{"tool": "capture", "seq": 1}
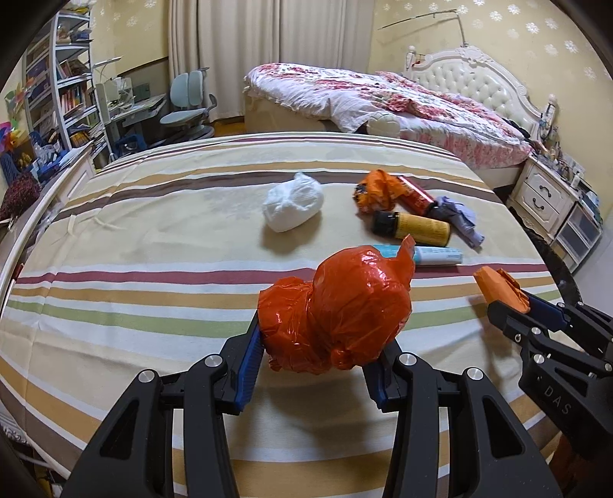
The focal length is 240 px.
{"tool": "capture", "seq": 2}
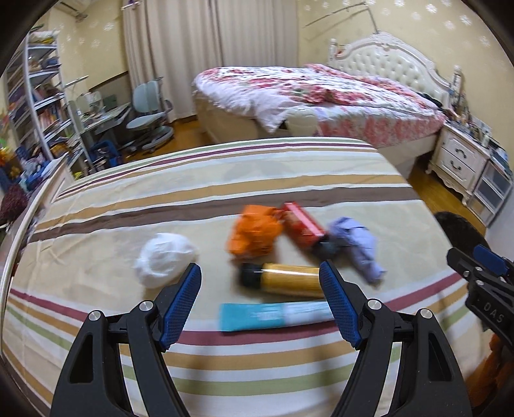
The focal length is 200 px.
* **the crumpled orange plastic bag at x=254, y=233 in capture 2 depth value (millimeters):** 149
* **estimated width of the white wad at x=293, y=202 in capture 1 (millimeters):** 55
